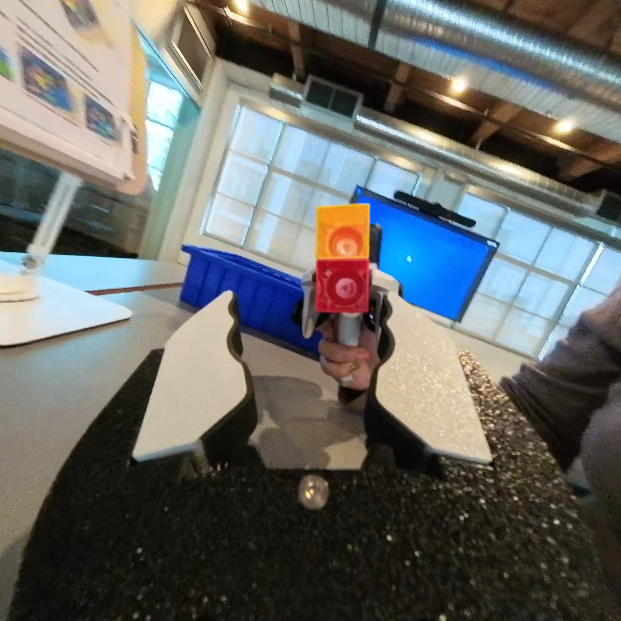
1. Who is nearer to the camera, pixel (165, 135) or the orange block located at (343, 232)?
orange block located at (343, 232)
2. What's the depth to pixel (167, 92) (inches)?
148.1
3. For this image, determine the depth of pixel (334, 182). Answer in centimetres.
414.0
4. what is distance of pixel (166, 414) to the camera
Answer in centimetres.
6.8
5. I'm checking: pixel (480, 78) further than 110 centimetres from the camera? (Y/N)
Y.
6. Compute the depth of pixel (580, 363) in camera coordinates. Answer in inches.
12.8
